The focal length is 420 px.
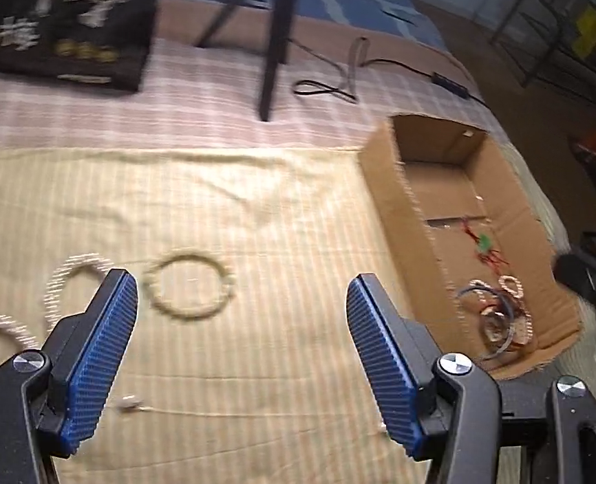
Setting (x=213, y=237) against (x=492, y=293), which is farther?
(x=492, y=293)

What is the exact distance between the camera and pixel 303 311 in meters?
0.323

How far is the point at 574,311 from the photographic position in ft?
1.199

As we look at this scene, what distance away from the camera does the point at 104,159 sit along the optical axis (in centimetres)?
31.7

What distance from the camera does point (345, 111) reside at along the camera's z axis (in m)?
0.478

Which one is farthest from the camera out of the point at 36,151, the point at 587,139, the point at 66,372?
the point at 587,139

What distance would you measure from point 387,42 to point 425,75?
0.084 metres

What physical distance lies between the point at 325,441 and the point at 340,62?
46.0 centimetres

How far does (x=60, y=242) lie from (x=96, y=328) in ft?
0.723

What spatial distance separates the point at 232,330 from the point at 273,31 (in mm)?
279

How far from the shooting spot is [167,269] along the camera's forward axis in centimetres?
29.8

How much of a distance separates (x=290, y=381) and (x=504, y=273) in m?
0.278

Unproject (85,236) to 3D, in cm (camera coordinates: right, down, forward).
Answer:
(-15.3, -0.1, 28.1)

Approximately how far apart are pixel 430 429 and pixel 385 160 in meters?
0.325

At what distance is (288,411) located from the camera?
0.281m

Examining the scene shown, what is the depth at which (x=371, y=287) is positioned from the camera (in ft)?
0.371

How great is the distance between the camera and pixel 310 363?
306mm

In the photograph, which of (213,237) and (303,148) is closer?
(213,237)

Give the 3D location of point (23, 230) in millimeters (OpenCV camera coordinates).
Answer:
(-195, -2, 260)

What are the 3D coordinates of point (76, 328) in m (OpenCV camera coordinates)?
(-0.049, 0.021, 0.086)

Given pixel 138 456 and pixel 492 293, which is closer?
pixel 138 456

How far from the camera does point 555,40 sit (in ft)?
5.021

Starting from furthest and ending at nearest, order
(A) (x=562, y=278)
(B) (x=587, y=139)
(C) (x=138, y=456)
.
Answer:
(B) (x=587, y=139)
(C) (x=138, y=456)
(A) (x=562, y=278)
